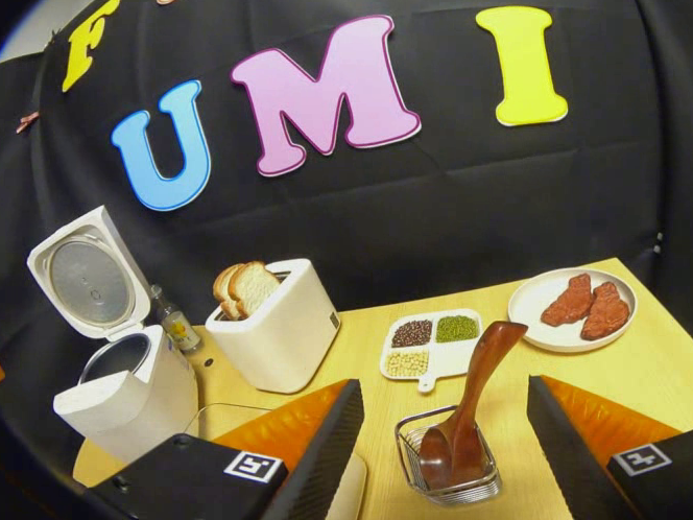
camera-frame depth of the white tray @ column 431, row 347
478 mm
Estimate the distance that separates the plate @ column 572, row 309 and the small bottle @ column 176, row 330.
782 mm
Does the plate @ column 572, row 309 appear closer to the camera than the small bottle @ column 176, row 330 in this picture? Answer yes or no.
yes
